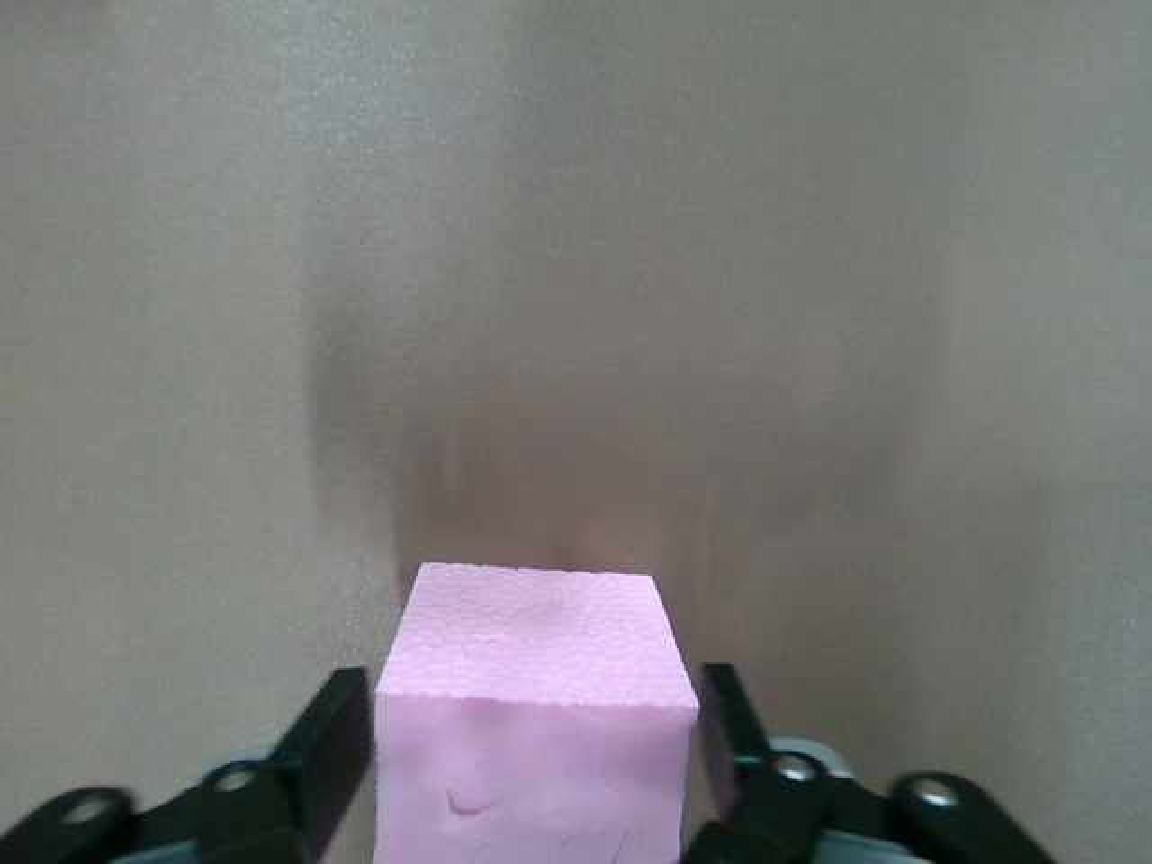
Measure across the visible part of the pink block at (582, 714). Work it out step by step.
Real size ≈ 5.5 cm
Edge pixels: (376, 713), (695, 716)
Size in pixels = sqrt((695 - 376)^2 + (716 - 713)^2) = 319 px
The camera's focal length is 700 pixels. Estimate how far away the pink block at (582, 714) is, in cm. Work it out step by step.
Distance from the camera = focal length * real size / size in pixels = 700 * 5.5 / 319 = 12.1 cm
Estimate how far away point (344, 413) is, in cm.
16.8
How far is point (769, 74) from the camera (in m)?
0.159
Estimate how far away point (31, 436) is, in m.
0.164
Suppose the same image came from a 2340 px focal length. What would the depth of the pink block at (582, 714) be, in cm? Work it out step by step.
Distance from the camera = focal length * real size / size in pixels = 2340 * 5.5 / 319 = 40.3 cm
